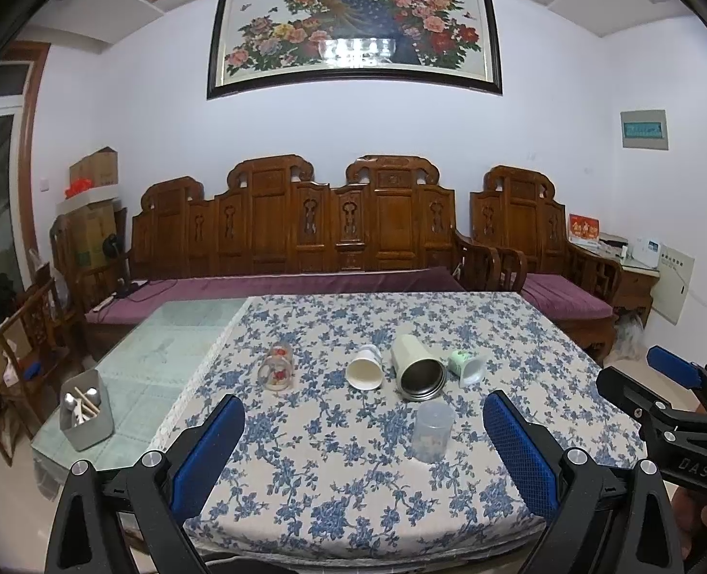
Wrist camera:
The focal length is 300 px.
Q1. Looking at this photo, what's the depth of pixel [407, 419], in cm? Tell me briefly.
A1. 47 cm or so.

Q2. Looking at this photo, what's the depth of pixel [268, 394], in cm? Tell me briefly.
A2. 54 cm or so.

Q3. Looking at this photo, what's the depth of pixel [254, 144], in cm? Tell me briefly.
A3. 155 cm or so.

